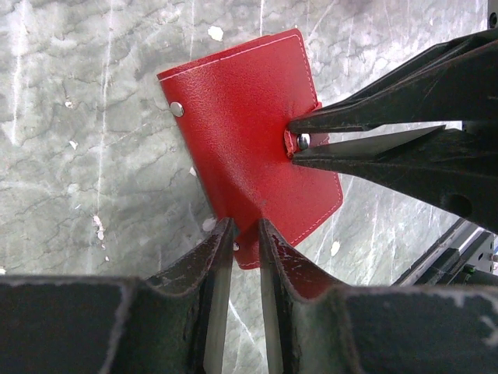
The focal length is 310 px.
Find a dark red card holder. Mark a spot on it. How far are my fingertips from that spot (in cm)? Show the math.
Where the fingertips would meet: at (250, 227), depth ≈ 14.9 cm
Dark red card holder: at (239, 95), depth ≈ 14.1 cm
Ahead = object depth - fingertip depth = 14.1 - 14.9 = -0.8 cm
Right of the fingertips ≈ -0.5 cm
Down from the fingertips ≈ -6.2 cm
Straight-line distance = √(ahead² + right² + down²) = √((-0.8)² + (-0.5)² + (-6.2)²) = 6.3 cm
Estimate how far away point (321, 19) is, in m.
0.188
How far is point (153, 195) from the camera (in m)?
0.139
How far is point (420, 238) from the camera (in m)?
0.297
